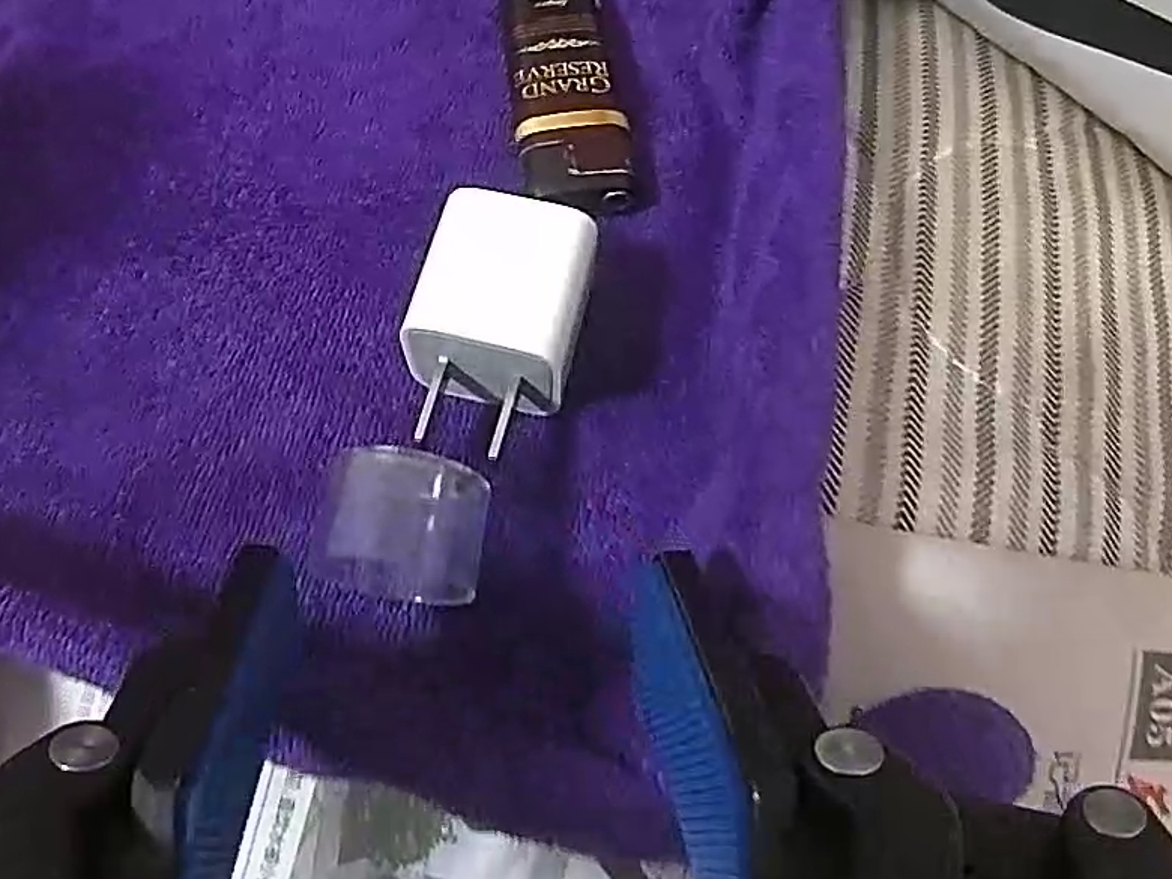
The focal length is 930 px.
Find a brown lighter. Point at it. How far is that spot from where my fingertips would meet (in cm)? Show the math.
Where the fingertips would meet: pixel (475, 594), depth ≈ 12.9 cm
Brown lighter: pixel (565, 77), depth ≈ 18.9 cm
Ahead = object depth − fingertip depth = 18.9 − 12.9 = 6.0 cm
Right of the fingertips ≈ 2.0 cm
Down from the fingertips ≈ -9.2 cm
Straight-line distance = √(ahead² + right² + down²) = √(6.0² + 2.0² + (-9.2)²) = 11.2 cm
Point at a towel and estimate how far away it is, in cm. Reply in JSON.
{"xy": [149, 220], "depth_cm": 19.2}
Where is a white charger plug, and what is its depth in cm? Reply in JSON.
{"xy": [502, 302], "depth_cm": 14.8}
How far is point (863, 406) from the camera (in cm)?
16.7
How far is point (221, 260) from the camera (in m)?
0.186
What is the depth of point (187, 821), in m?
0.070
